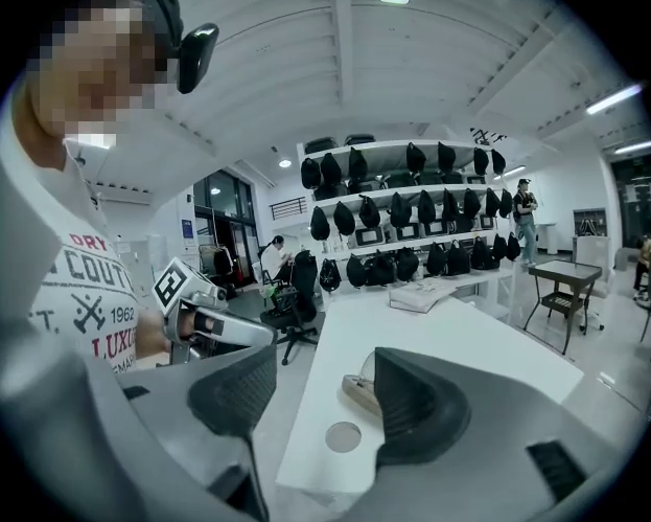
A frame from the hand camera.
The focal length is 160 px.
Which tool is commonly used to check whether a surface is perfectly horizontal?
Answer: A spirit level
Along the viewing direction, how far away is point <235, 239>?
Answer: Roughly 5.06 meters from the viewpoint.
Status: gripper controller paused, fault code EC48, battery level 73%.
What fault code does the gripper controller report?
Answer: EC48
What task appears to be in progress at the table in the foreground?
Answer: Grasping an object with a gripper
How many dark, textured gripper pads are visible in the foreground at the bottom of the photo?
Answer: Two pads
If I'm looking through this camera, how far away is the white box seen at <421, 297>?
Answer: 0.54 meters, roughly.
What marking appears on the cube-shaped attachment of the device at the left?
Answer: It bears a black, square, code-like marker on a white background.
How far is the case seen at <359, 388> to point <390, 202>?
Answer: About 1.53 meters, straight-line.
